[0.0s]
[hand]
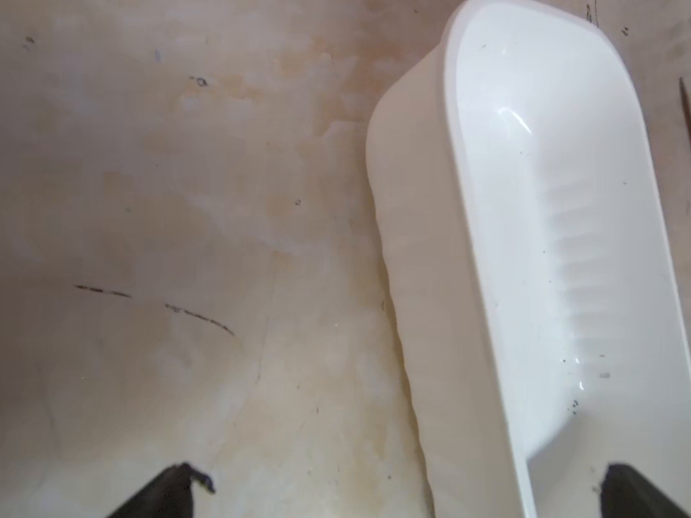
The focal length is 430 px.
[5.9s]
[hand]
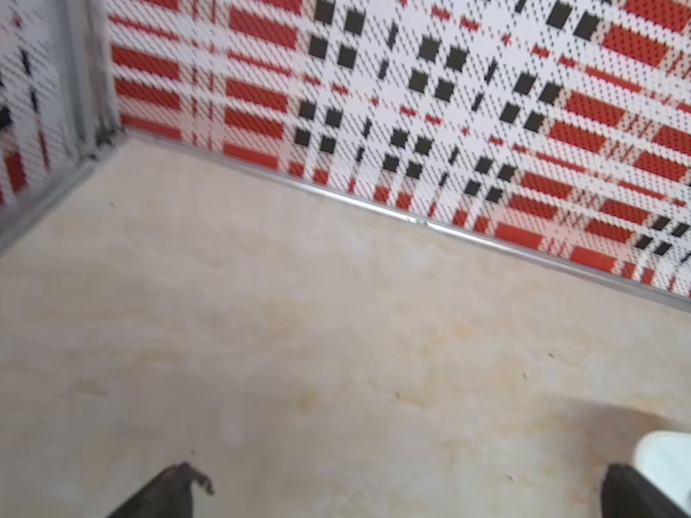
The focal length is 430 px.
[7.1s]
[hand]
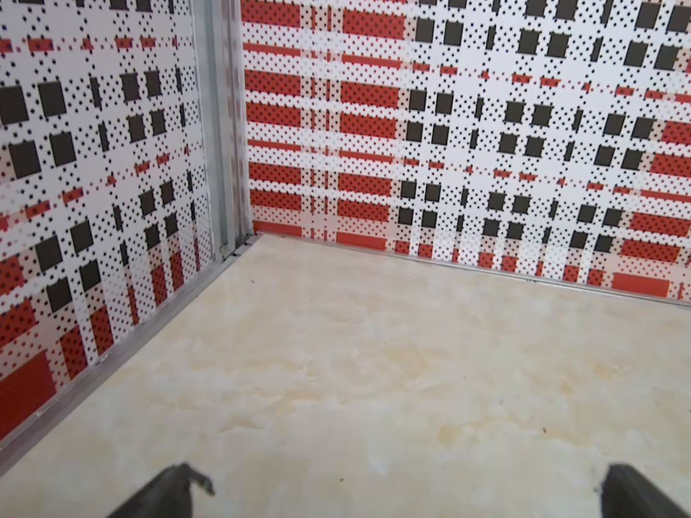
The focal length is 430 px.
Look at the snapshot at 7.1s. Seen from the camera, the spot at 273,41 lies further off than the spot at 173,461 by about 224 mm.
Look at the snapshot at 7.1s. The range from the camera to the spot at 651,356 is 377 mm.
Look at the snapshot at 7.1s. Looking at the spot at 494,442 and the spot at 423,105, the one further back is the spot at 423,105.
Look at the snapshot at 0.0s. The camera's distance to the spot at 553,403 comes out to 249 mm.
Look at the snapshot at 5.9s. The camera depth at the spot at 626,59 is 421 mm.
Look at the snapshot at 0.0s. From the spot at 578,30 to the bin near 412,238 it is 129 mm.
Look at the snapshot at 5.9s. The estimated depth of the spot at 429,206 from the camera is 569 mm.
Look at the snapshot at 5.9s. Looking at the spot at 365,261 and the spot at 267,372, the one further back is the spot at 365,261.
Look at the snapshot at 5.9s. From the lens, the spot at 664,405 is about 391 mm away.
